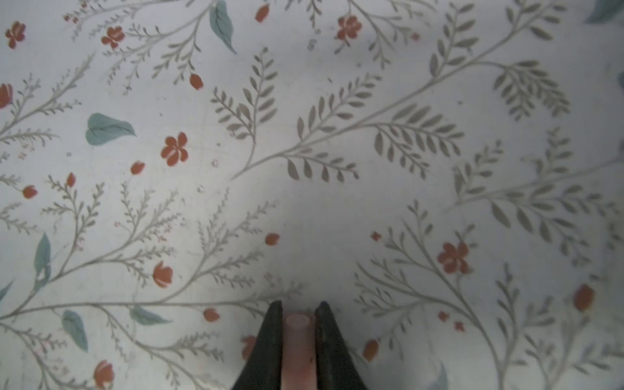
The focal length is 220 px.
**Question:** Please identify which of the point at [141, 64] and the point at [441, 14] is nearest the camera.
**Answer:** The point at [441, 14].

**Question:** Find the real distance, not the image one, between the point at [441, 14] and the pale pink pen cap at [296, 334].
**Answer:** About 15 cm.

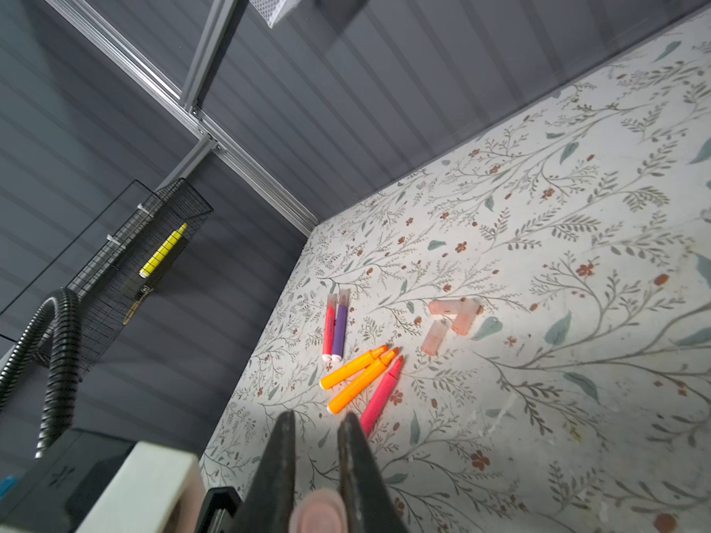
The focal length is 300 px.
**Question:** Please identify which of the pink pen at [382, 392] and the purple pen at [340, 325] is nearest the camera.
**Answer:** The pink pen.

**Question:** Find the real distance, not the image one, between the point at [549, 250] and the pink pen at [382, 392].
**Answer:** About 23 cm.

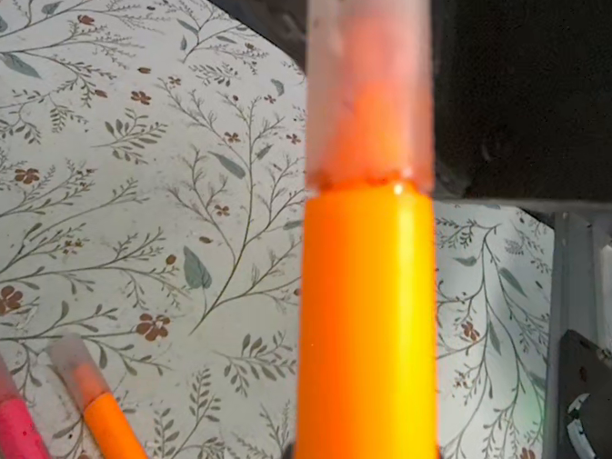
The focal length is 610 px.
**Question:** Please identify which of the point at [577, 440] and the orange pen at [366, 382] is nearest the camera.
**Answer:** The orange pen at [366, 382].

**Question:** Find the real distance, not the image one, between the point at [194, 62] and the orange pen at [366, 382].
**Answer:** About 54 cm.

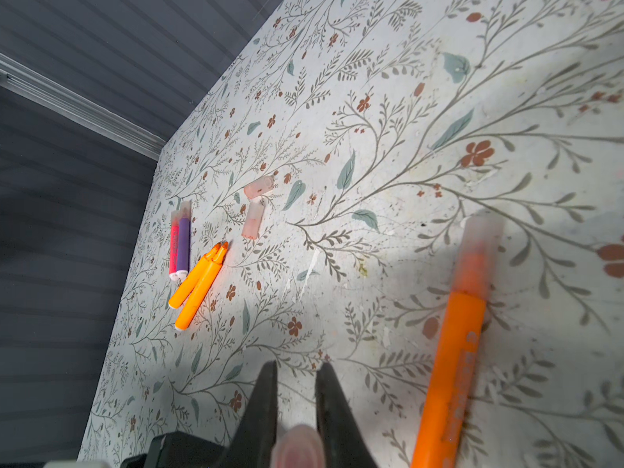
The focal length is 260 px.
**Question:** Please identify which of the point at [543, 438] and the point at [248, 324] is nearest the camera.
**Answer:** The point at [543, 438].

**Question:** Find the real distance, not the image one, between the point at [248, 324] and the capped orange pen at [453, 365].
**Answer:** About 18 cm.

